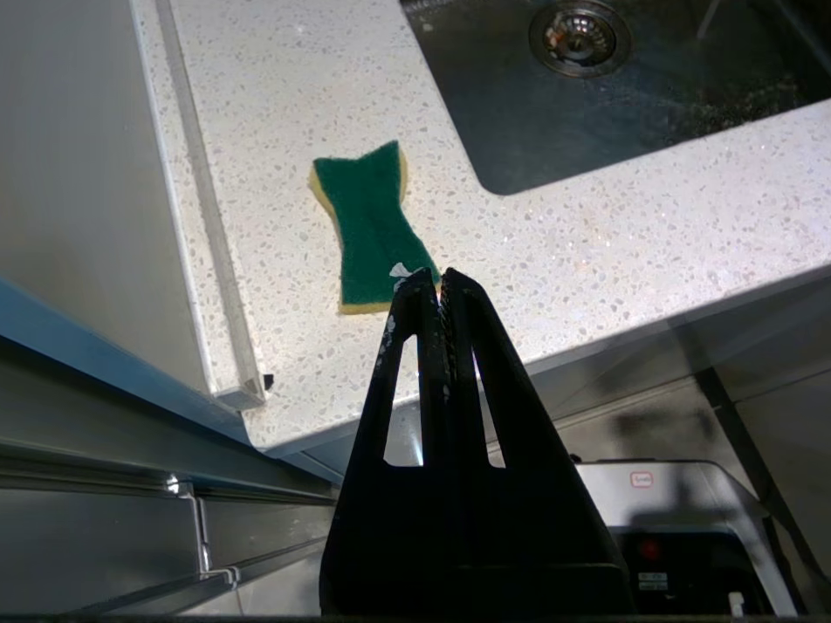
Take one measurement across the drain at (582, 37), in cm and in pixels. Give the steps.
True span ≈ 11.8 cm
Opposite edges: (530, 37), (630, 37)
Span in pixels = 630 − 530 = 100 px
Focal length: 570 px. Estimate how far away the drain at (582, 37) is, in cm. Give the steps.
Depth = focal length × true span ÷ span in pixels = 570 × 11.8 ÷ 100 = 67.3 cm
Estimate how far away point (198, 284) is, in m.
0.278
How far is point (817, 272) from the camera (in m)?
0.322
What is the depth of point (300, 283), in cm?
32.2
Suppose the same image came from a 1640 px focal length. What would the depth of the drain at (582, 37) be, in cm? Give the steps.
Depth = focal length × true span ÷ span in pixels = 1640 × 11.8 ÷ 100 = 193.5 cm
